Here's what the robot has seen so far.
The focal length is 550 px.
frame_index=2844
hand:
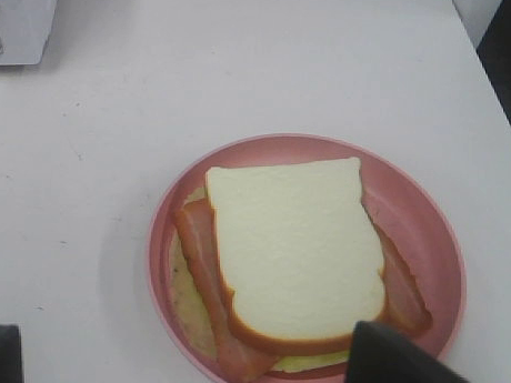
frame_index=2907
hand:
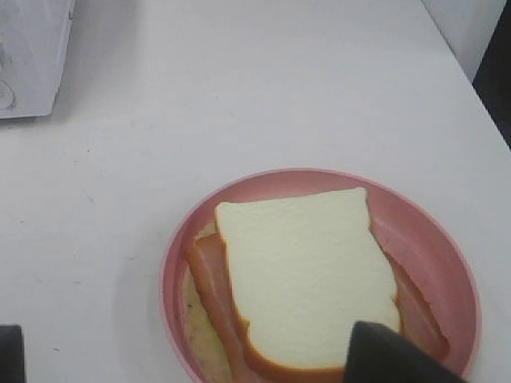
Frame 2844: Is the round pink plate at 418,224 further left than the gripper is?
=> nope
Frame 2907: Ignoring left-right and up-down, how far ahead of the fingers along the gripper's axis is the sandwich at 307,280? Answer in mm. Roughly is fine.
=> about 210mm
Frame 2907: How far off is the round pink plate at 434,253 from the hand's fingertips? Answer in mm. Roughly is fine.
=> about 324mm
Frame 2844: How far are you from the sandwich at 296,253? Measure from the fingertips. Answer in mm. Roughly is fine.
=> about 235mm
